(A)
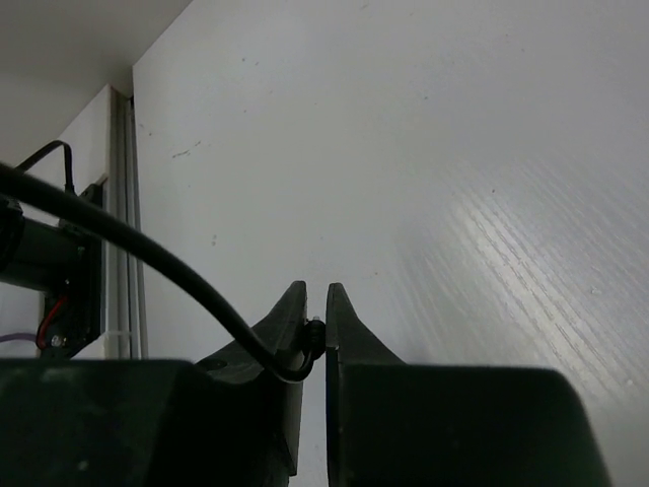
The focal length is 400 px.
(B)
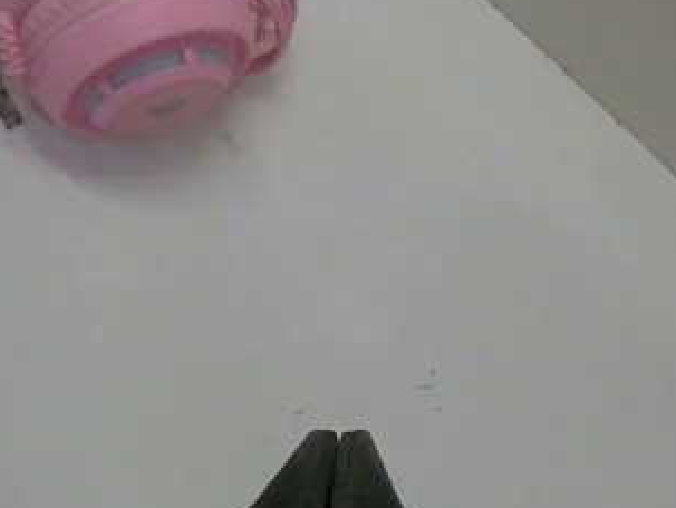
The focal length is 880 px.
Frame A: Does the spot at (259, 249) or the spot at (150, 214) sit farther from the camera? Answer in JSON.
{"estimate": "spot at (150, 214)"}
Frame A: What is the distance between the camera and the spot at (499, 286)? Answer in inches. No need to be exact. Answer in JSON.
{"estimate_in": 7}
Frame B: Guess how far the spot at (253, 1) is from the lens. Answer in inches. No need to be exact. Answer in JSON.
{"estimate_in": 18}
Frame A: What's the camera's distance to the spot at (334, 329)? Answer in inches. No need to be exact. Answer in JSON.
{"estimate_in": 4}
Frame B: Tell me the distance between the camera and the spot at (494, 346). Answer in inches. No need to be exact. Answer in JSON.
{"estimate_in": 20}
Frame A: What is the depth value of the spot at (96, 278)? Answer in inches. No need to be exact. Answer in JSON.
{"estimate_in": 14}
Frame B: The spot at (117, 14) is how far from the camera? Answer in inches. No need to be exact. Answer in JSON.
{"estimate_in": 14}
